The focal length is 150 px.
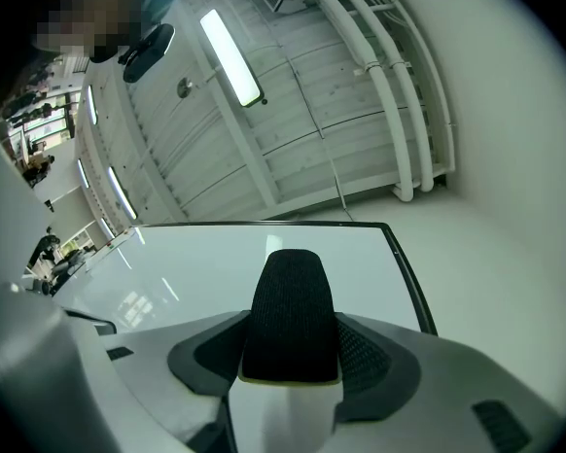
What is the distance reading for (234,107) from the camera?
3.742 feet

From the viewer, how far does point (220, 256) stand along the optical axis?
26.5 cm

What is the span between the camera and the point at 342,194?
1.180 metres

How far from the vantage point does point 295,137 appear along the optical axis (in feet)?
4.124

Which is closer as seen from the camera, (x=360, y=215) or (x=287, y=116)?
(x=360, y=215)

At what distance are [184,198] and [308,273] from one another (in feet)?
8.221

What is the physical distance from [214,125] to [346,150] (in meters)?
1.383

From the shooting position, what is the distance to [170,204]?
2.015 m

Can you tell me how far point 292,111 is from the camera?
1144 millimetres

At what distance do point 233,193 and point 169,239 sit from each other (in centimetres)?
144.9

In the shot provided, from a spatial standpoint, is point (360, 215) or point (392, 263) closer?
point (392, 263)

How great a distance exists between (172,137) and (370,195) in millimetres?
2477

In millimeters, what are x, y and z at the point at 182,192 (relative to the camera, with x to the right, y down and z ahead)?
(-1515, -524, 1991)

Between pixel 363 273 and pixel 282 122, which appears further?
pixel 282 122

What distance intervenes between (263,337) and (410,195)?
121.6cm

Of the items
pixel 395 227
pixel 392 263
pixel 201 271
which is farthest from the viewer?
pixel 395 227

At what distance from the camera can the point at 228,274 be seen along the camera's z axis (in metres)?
0.220

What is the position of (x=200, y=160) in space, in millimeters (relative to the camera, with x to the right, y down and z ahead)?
(-1014, -820, 1643)

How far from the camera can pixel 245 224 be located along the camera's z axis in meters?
0.379

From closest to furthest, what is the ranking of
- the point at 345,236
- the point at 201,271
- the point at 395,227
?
1. the point at 201,271
2. the point at 345,236
3. the point at 395,227

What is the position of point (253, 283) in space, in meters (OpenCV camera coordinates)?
(-0.043, 0.080, 0.197)

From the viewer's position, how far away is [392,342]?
48 mm

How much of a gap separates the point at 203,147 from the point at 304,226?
5.993 feet
